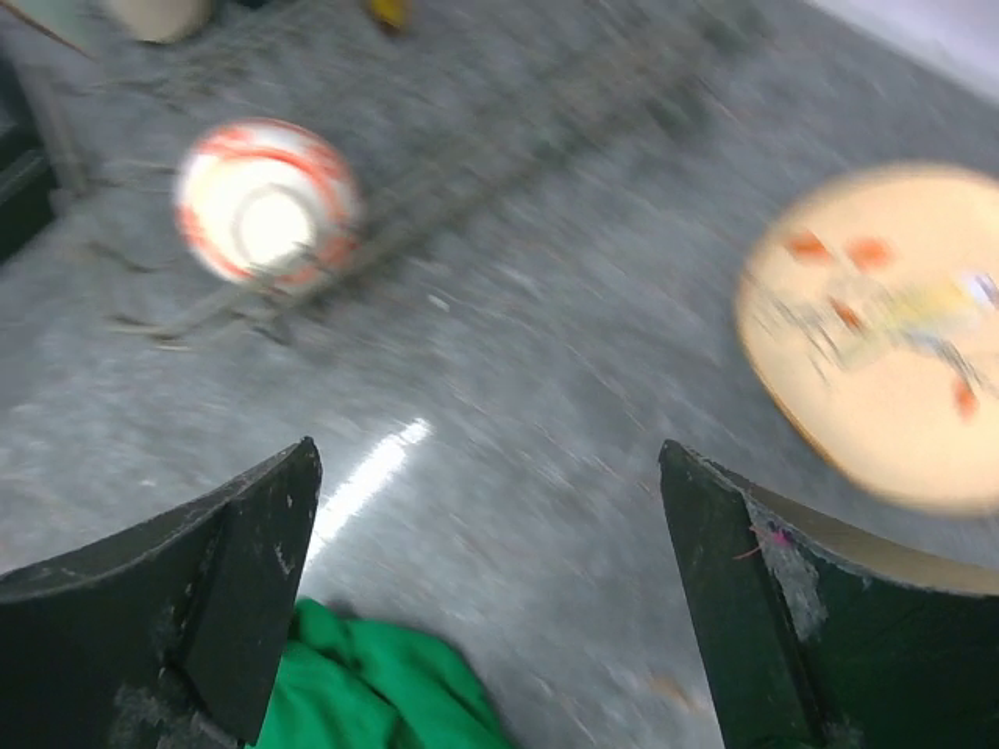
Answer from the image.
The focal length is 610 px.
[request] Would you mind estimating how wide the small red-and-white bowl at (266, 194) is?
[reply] To fit around the small red-and-white bowl at (266, 194), the fingers should spread 11.1 cm.
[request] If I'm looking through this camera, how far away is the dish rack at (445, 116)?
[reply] From where the picture was taken, the dish rack at (445, 116) is about 46.2 cm away.
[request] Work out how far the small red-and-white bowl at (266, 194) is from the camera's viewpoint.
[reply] The small red-and-white bowl at (266, 194) lies at roughly 35.2 cm from the camera.
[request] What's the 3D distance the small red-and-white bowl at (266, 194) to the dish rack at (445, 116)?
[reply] Between the small red-and-white bowl at (266, 194) and the dish rack at (445, 116), the distance is 17.3 cm.
